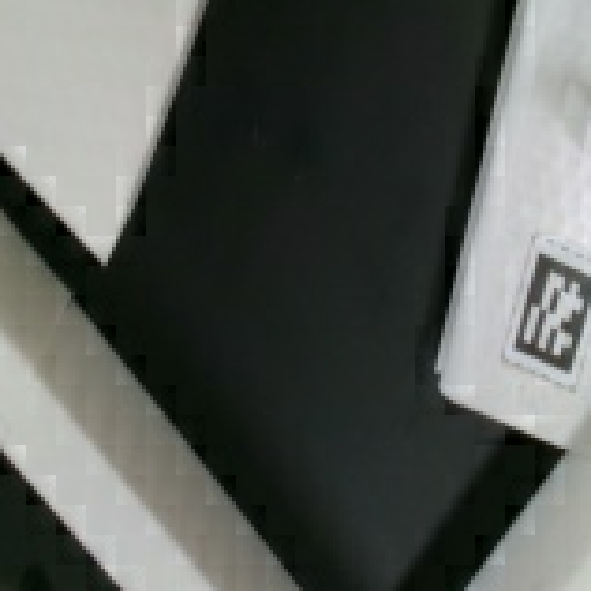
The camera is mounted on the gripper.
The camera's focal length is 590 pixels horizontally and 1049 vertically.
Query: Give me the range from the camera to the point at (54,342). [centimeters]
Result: 19.2 cm.
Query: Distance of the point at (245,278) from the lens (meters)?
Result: 0.202 m.
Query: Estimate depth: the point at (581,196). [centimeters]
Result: 17.6 cm.
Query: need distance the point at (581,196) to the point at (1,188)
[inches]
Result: 7.2 in.
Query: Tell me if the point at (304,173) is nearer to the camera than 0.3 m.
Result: Yes.
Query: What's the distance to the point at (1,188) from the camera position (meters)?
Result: 0.197 m.
